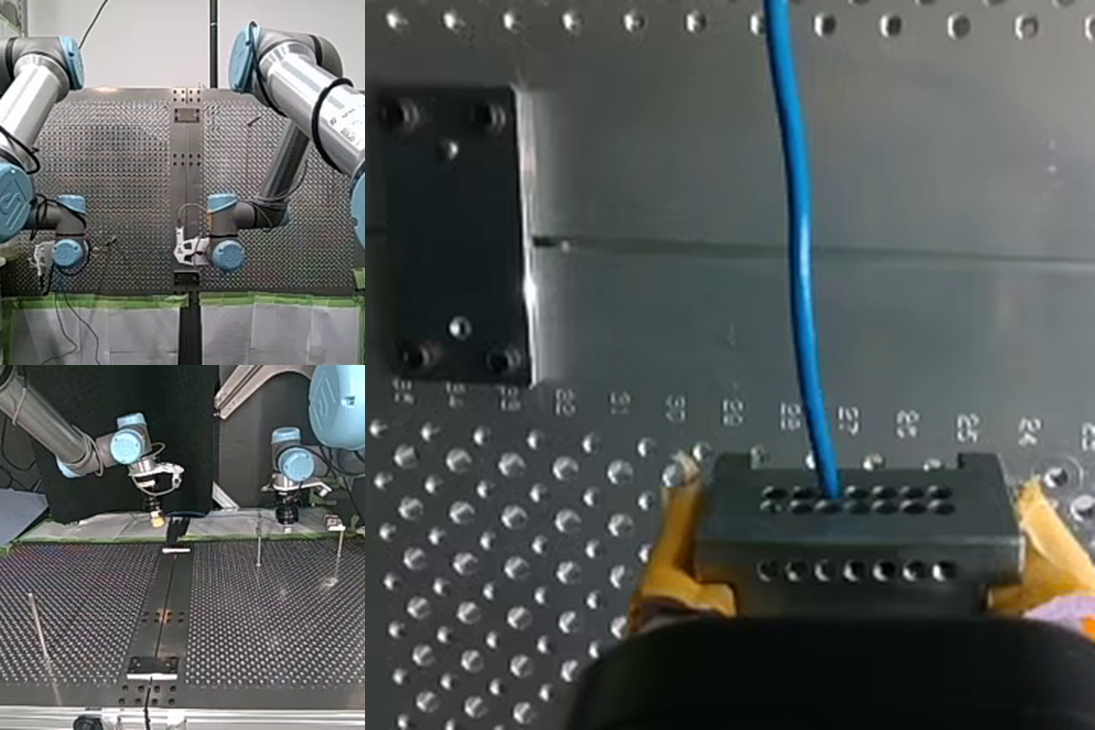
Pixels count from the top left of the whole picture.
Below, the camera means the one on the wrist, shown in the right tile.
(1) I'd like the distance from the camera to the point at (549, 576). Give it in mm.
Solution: About 345 mm
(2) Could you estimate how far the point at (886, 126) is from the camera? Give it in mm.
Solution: About 282 mm
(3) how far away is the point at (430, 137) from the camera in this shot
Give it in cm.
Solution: About 31.7 cm
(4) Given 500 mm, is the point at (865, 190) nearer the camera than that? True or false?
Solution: True
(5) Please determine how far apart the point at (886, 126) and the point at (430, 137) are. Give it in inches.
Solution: About 5.9 in
